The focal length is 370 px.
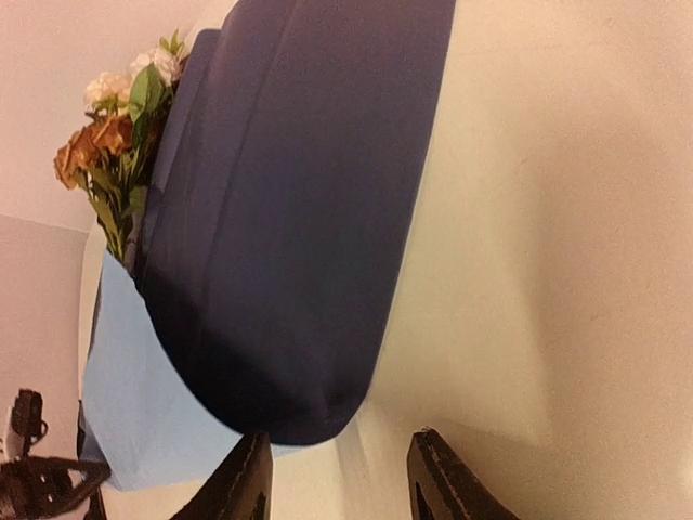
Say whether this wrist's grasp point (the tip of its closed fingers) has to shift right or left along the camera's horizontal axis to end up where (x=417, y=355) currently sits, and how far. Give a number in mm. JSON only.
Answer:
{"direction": "right", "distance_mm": 20}

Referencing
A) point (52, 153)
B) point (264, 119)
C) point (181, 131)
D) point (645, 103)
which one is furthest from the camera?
point (52, 153)

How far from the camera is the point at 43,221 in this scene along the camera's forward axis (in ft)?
2.304

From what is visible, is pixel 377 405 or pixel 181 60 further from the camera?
pixel 181 60

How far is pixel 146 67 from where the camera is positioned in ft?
1.058

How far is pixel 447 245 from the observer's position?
103 millimetres

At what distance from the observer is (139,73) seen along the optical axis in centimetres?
32.8

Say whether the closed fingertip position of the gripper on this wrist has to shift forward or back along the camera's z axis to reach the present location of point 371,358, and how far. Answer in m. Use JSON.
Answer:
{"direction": "forward", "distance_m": 0.020}

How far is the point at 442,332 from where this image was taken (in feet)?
0.326

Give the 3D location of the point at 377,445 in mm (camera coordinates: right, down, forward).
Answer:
(12, 58, 107)

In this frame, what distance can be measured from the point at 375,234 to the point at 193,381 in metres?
0.153

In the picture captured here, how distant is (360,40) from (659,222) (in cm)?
13.8

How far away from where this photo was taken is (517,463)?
7.6 cm

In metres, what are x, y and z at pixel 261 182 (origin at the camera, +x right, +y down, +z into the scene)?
(-0.038, -0.039, 0.180)

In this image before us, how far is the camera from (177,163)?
29.2 cm

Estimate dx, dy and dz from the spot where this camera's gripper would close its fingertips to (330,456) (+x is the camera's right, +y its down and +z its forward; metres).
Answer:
(-0.005, 0.018, 0.025)

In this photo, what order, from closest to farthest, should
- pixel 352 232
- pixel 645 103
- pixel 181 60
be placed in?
pixel 645 103, pixel 352 232, pixel 181 60

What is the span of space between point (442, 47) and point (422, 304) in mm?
90

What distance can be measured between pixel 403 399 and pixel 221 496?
0.061 m

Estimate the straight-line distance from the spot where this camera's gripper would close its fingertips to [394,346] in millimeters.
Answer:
33

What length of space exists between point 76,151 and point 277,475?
380mm

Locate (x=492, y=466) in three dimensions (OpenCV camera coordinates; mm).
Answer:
(39, 53, 80)

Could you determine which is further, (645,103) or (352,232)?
(352,232)

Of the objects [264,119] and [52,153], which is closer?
[264,119]

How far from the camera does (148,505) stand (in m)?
0.252

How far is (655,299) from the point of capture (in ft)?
0.200

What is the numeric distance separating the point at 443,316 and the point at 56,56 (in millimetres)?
637
